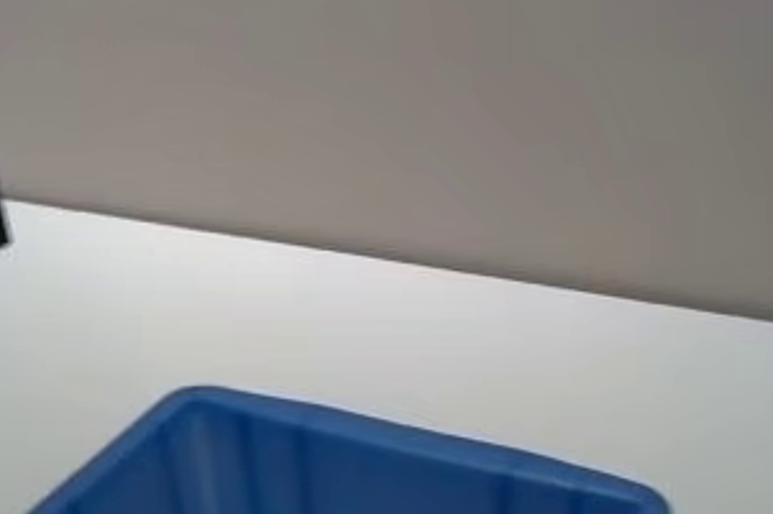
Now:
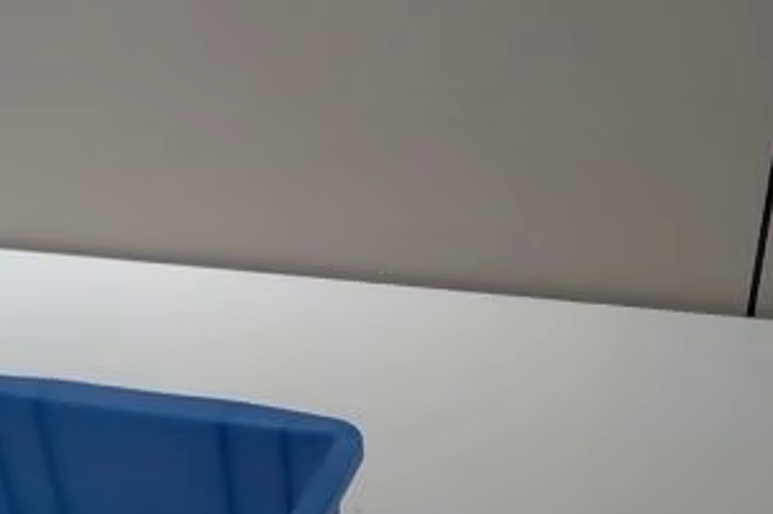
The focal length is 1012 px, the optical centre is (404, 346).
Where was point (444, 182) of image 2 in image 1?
[724, 193]
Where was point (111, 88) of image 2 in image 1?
[364, 72]
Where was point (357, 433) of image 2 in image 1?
[664, 504]
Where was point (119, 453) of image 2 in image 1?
[382, 493]
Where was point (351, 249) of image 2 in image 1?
[608, 259]
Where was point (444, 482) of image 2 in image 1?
out of view
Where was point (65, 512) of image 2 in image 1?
out of view
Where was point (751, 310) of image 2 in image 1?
out of view
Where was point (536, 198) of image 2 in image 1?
out of view
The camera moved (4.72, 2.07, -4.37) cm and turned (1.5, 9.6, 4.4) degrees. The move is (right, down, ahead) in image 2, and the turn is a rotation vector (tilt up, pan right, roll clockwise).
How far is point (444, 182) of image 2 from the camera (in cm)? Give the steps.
In image 1: (724, 193)
Lens distortion: small
Without the rotation = (724, 193) rotated by (-1.5, -9.6, -4.4) degrees = (534, 208)
Parallax in x = 534 - 444 = 90 px
Pixels from centre = 534 - 404 = 130 px
Depth = (focal length · move right - pixels from centre · move ahead) / parallax = (1012 · 4.72 - 130 · (-4.37)) / 90 = (4776.64 - (-568.1)) / 90 = 5344.74 / 90 = 59.4 cm
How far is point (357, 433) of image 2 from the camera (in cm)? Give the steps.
In image 1: (664, 504)
Lens distortion: small
Without the rotation = (664, 504) rotated by (-1.5, -9.6, -4.4) degrees = (502, 513)
Parallax in x = 502 - 357 = 145 px
Pixels from centre = 502 - 404 = 98 px
Depth = (focal length · move right - pixels from centre · move ahead) / parallax = (1012 · 4.72 - 98 · (-4.37)) / 145 = (4776.64 - (-428.26)) / 145 = 5204.9 / 145 = 35.9 cm
